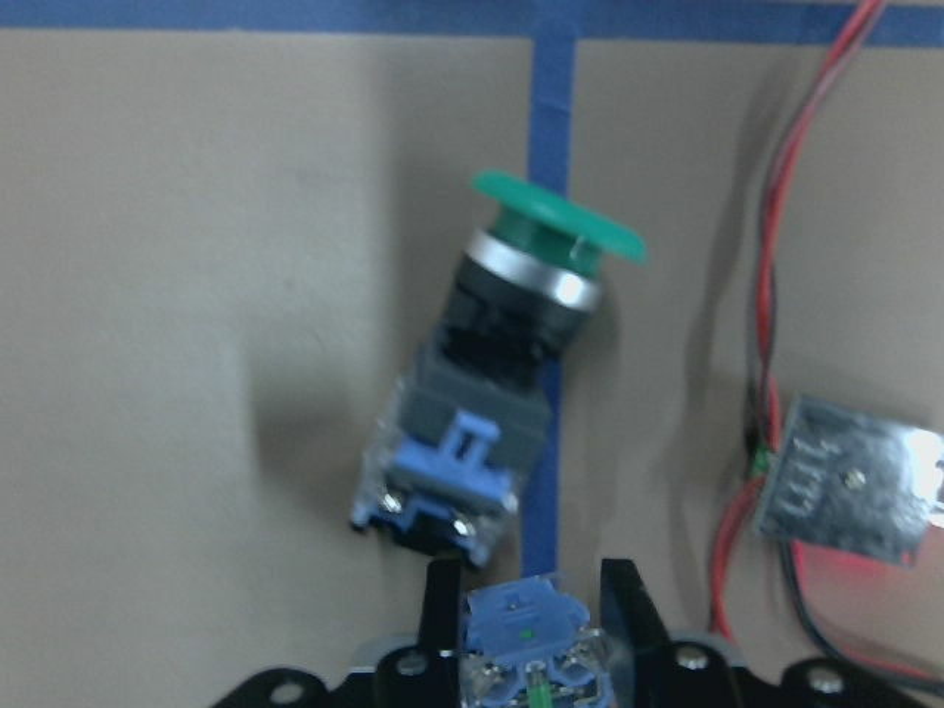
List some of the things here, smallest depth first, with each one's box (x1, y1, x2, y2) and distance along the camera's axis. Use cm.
blue tape: [521, 0, 584, 577]; 15.8 cm
red and black wire: [711, 0, 944, 696]; 16.5 cm

